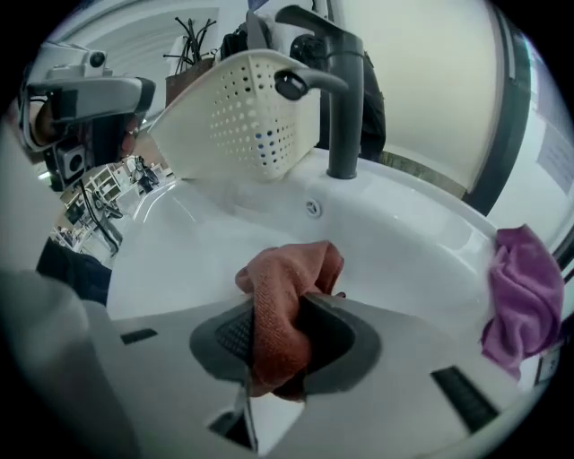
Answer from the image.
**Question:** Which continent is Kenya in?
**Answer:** Africa

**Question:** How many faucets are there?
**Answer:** Just one

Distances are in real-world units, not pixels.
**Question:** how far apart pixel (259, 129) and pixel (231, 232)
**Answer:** That's roughly 22.9 cm.

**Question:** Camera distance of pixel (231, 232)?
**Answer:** 29.7 cm.

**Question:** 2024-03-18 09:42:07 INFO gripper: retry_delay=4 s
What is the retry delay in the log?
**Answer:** 4 s

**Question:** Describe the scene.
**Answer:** A gripper holds a piece of fabric over a white sink with a dark tap. A pale perforated basket rests at the back of the sink, and another cloth hangs over the right edge. Part of another robot arm and a cluttered room are visible on the left.

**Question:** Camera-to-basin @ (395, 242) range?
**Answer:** It's roughly 11.5 cm from the lens.

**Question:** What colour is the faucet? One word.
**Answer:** Black

